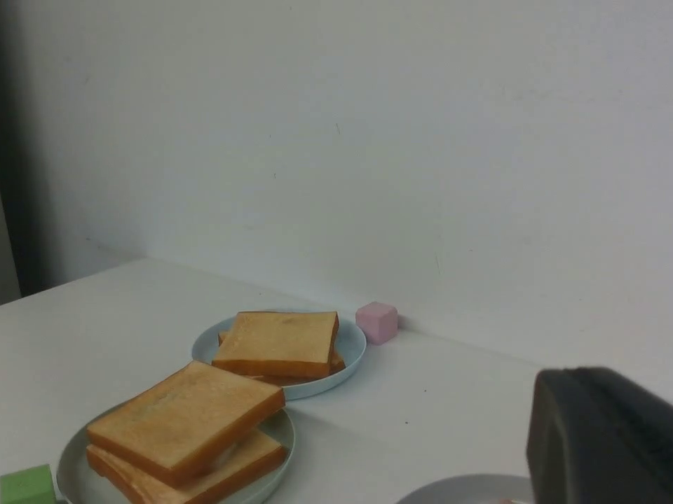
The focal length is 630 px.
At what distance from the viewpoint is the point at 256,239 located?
85.9 centimetres

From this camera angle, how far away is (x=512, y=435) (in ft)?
1.79

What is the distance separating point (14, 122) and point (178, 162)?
0.45 metres

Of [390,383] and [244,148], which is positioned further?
[244,148]

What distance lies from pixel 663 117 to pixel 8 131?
1.10 meters

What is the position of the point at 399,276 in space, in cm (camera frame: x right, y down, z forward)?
(7.2, 2.8, 73.0)

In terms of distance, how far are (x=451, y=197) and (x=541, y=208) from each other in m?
0.09

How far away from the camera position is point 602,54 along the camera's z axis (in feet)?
1.77

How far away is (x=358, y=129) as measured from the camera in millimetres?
707

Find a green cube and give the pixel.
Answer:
(27, 485)

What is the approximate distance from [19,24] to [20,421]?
0.73 meters

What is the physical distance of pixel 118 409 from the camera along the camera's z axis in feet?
1.75

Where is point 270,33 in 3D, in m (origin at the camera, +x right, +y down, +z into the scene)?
(-0.077, -0.254, 0.744)

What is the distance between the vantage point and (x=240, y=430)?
49.3 centimetres

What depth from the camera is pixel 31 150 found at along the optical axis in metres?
1.15

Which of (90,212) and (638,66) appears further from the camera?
(90,212)

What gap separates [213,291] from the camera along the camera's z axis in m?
0.88

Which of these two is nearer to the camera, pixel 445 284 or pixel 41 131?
pixel 445 284
